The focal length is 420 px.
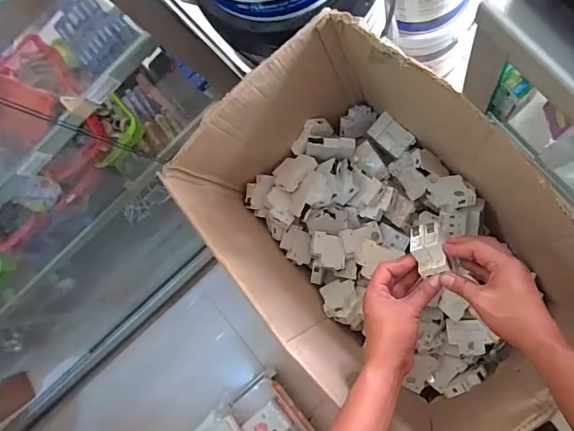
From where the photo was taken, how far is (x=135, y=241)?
4.050 ft

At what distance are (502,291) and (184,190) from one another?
1.418 feet

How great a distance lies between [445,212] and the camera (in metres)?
0.703

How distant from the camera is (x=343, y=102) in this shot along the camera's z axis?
2.636 feet

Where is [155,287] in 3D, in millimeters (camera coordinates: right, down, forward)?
(-411, 241, 1463)

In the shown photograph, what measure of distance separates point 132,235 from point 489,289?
99.9 centimetres

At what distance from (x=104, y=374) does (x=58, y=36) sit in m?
1.388

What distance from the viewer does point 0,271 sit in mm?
988

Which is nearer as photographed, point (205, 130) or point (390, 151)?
point (205, 130)

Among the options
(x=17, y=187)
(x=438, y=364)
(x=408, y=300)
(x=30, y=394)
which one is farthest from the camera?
(x=30, y=394)

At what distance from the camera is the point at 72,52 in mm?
988

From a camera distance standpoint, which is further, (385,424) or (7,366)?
(7,366)

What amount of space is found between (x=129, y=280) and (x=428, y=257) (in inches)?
42.61

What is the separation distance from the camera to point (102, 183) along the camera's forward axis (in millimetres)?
1221

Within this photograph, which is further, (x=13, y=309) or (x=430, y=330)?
(x=13, y=309)

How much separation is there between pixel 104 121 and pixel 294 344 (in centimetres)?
64.4

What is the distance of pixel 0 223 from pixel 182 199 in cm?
60.3

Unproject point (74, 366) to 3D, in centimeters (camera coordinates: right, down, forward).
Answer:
(-71.2, 52.7, 158.3)

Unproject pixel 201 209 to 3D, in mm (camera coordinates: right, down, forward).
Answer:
(-115, -7, 633)

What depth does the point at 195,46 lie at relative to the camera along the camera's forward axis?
705 mm

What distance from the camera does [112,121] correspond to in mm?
939

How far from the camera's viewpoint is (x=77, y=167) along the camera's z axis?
36.11 inches

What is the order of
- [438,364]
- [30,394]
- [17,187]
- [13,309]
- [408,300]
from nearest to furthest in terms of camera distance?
[408,300] → [438,364] → [17,187] → [13,309] → [30,394]
